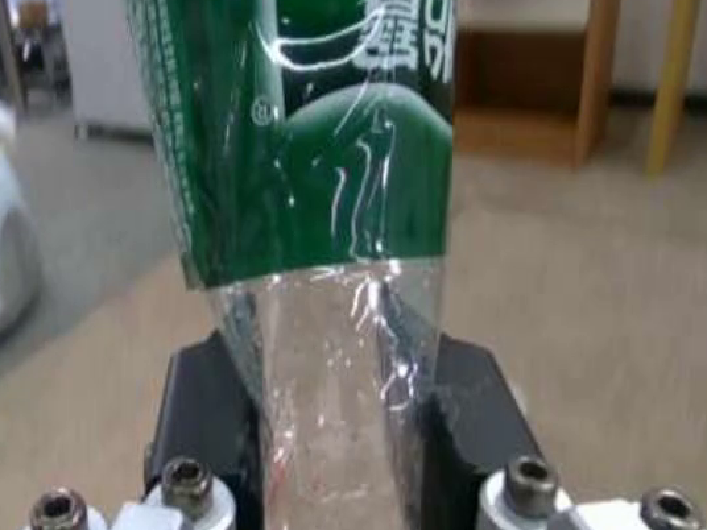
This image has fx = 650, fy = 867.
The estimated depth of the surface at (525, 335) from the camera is 123 centimetres.
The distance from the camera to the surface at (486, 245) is 152 centimetres.
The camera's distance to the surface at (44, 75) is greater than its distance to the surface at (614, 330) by 172 centimetres.
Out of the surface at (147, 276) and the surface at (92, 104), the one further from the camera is the surface at (92, 104).
